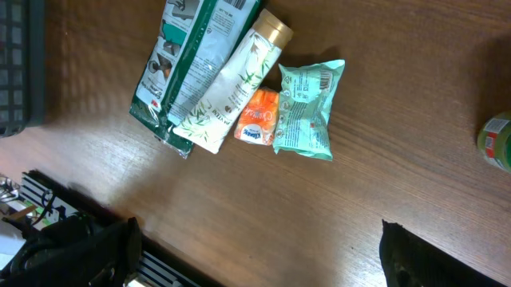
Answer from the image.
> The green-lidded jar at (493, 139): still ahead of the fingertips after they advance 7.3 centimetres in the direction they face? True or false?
True.
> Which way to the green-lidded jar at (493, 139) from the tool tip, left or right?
The green-lidded jar at (493, 139)? right.
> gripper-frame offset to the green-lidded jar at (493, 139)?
It's 24.5 centimetres to the right, 3.4 centimetres down and 17.0 centimetres forward in the gripper's frame.
